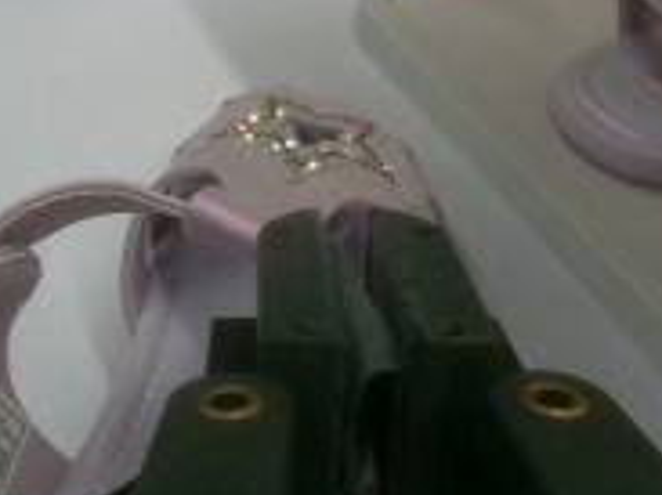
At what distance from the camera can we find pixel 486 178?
23.7 centimetres

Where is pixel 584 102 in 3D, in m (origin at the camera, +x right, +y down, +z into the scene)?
(0.073, -0.042, 0.233)

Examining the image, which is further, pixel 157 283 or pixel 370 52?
pixel 370 52

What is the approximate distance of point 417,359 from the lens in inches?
3.14

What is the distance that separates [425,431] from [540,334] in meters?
0.131

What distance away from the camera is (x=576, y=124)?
23.4 centimetres

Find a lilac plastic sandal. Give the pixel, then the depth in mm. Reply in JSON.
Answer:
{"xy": [103, 330], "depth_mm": 187}

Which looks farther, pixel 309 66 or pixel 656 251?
pixel 309 66

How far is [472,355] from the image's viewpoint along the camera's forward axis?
8.0 cm

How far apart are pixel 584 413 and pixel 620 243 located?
156 millimetres

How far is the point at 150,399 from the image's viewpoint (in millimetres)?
159

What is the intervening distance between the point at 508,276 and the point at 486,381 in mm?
139

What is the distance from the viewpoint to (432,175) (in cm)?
23.6

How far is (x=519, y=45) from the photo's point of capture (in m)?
0.268

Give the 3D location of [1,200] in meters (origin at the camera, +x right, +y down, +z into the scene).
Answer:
(-0.090, -0.013, 0.208)

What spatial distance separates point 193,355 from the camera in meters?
0.166

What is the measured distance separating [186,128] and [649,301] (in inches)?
5.38

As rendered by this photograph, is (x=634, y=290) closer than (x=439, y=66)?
Yes
